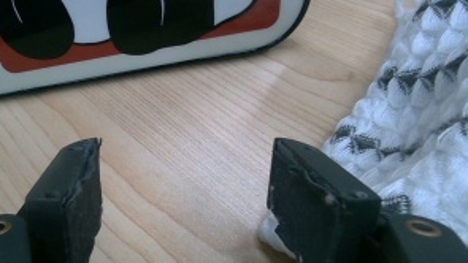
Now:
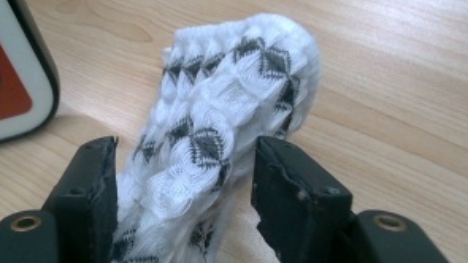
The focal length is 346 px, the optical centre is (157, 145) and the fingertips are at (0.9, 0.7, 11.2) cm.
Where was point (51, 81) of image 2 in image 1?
out of view
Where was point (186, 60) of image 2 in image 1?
out of view
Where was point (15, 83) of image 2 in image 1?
out of view
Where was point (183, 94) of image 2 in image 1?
[459, 24]
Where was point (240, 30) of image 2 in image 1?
out of view
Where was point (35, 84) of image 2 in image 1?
out of view
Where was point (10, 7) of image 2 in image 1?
out of view
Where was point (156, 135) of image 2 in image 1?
[417, 65]
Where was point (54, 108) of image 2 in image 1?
[293, 27]
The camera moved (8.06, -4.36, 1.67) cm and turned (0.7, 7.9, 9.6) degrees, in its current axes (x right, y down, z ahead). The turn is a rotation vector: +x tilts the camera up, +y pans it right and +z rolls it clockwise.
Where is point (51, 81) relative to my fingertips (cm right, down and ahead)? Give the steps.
Match in image 1: out of view, so can't triangulate
Depth by eye ≈ 15.0 cm
Right of the camera = (x - centre x) · depth / focal length = (51 - 157) · 15.0 / 346 = -4.6 cm
Down from the camera = (y - centre y) · depth / focal length = (81 - 145) · 15.0 / 346 = -2.8 cm
From the fingertips = (right, down, depth) - fingertips = (-4.6, -2.8, 15.0) - (0.9, 0.7, 11.2) = (-5.5, -3.5, 3.8) cm
Is that point where the fingertips would close? no
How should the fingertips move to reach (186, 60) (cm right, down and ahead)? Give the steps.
Match in image 1: out of view, so can't triangulate
Depth by eye ≈ 12.1 cm
Right of the camera = (x - centre x) · depth / focal length = (186 - 157) · 12.1 / 346 = 1.0 cm
Down from the camera = (y - centre y) · depth / focal length = (60 - 145) · 12.1 / 346 = -3.0 cm
From the fingertips = (right, down, depth) - fingertips = (1.0, -3.0, 12.1) - (0.9, 0.7, 11.2) = (0.1, -3.7, 0.9) cm
Is that point where the fingertips would close? no
